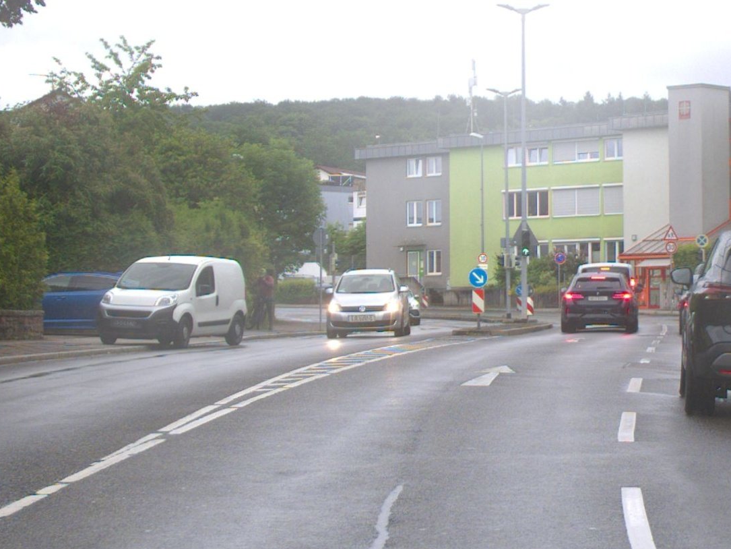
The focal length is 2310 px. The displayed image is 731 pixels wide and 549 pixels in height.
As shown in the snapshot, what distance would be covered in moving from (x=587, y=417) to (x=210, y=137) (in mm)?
57000

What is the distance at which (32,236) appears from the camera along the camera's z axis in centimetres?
4384

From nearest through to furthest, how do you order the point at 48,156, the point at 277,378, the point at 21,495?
the point at 21,495, the point at 277,378, the point at 48,156

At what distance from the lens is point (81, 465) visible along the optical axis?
1486cm

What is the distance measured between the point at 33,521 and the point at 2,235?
1101 inches

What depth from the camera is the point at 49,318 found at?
44204 mm

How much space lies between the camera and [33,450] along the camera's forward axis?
52.9 ft

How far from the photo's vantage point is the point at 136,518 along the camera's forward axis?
1208 cm

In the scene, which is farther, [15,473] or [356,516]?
[15,473]

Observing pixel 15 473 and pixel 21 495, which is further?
pixel 15 473

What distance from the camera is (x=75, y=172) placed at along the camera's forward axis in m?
51.9

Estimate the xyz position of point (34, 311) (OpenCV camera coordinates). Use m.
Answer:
(-6.16, 0.68, 43.12)

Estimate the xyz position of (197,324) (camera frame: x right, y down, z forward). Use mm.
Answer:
(-3100, 906, 42829)

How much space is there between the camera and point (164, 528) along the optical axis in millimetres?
11577

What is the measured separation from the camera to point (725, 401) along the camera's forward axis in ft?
61.4

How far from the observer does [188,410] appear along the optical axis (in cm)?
1966

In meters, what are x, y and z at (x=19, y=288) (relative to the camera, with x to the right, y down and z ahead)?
(-6.19, 0.24, 41.46)

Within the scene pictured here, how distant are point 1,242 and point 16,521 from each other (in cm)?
2806

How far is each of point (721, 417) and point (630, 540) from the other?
748 centimetres

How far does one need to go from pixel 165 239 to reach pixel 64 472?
128 feet

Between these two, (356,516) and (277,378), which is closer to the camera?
(356,516)

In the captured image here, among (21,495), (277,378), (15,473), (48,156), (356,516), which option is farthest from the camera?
(48,156)

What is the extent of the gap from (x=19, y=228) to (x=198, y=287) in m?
4.54
